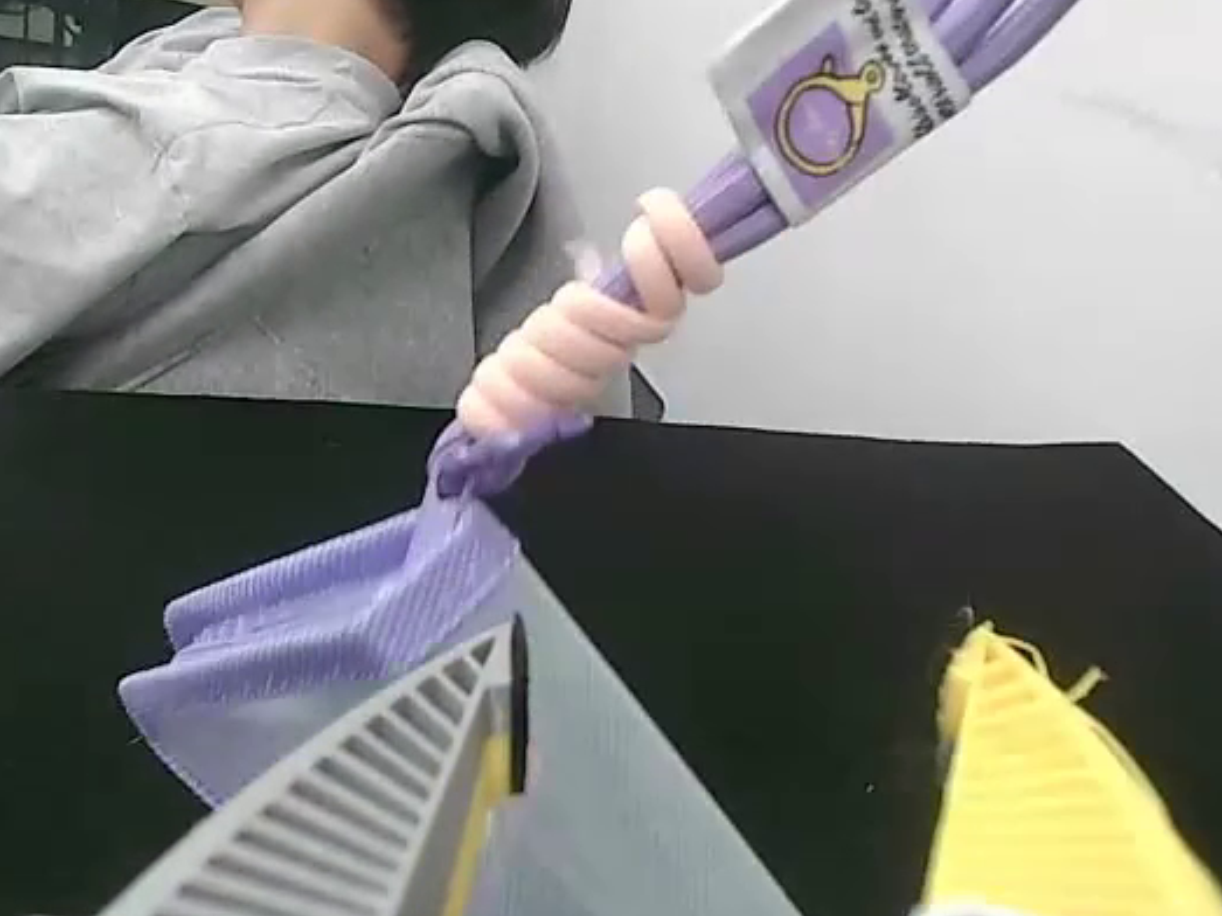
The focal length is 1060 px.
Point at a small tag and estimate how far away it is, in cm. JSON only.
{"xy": [837, 78], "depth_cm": 17.6}
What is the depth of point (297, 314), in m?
0.598
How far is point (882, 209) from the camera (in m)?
1.015
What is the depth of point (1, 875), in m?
0.311
